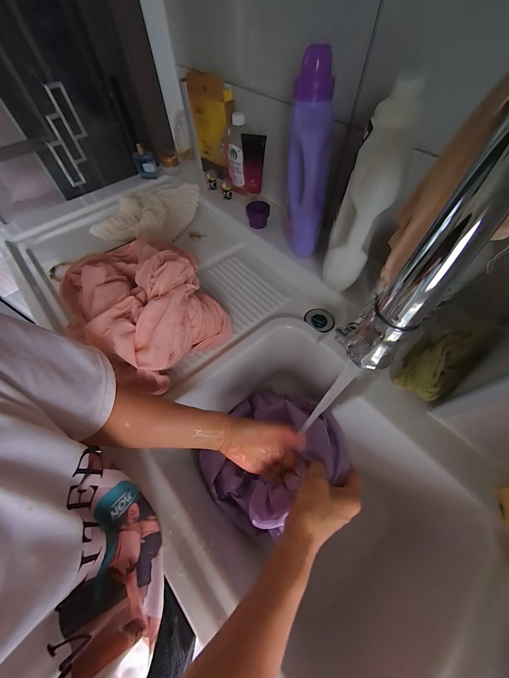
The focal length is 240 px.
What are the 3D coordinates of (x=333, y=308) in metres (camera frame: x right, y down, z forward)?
(0.172, -0.066, 0.530)

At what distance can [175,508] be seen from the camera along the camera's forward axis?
1.102 ft

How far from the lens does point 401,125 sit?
277 mm

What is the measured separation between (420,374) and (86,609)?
45.1 centimetres

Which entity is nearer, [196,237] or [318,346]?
[318,346]

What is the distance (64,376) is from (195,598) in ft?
0.955

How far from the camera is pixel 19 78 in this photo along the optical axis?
548 millimetres

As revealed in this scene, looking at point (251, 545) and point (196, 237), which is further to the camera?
point (196, 237)

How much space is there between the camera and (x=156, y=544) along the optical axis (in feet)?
0.974

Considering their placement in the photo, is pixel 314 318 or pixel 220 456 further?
pixel 314 318

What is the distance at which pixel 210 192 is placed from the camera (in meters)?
0.698

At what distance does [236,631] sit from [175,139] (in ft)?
3.481

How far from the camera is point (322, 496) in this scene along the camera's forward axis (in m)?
0.277

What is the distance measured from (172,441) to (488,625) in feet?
1.377

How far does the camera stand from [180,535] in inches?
12.39

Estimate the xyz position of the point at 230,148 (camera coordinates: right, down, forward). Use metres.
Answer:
(-0.059, -0.474, 0.604)

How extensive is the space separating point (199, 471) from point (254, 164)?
705 mm

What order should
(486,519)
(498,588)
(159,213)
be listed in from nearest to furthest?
(498,588) → (486,519) → (159,213)

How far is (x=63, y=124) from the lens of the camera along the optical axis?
0.620 meters

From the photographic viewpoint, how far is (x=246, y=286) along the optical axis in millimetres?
574

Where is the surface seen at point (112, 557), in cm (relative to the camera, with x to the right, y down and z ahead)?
(-14.1, 21.6, 24.0)

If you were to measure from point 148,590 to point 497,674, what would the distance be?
379 mm

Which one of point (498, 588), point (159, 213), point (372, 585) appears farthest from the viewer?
point (159, 213)
